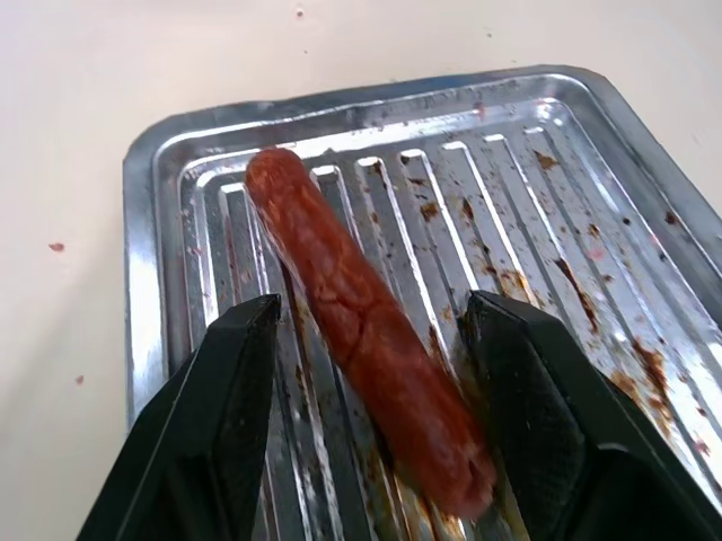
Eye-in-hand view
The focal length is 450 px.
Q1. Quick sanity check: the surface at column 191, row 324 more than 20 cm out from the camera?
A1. No

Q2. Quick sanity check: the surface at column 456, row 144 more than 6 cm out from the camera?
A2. Yes

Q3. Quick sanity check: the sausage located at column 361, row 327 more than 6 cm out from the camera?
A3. Yes

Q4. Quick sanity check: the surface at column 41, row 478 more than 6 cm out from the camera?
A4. Yes

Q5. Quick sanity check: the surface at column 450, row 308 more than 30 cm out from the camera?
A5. No

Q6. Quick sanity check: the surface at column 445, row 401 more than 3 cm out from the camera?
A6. Yes

